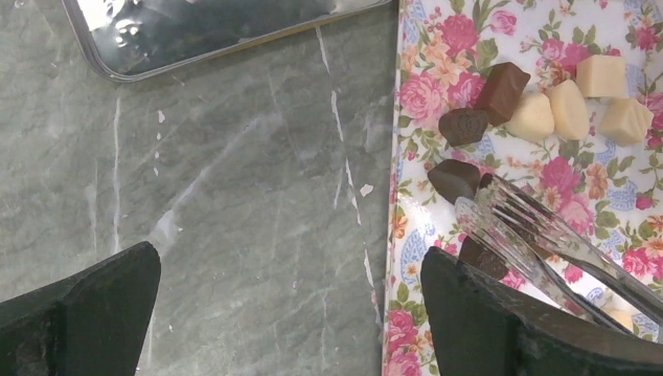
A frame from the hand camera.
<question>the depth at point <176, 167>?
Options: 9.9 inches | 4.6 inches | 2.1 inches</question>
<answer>9.9 inches</answer>
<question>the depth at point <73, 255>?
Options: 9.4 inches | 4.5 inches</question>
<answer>9.4 inches</answer>
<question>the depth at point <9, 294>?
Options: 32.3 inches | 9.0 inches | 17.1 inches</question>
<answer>9.0 inches</answer>
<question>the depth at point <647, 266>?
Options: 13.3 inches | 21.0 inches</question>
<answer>13.3 inches</answer>
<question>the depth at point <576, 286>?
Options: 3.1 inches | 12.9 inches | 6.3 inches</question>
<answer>12.9 inches</answer>
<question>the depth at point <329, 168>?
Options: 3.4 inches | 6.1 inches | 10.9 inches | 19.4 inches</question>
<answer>10.9 inches</answer>
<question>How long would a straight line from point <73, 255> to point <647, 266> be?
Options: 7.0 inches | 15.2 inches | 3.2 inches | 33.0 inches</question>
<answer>15.2 inches</answer>
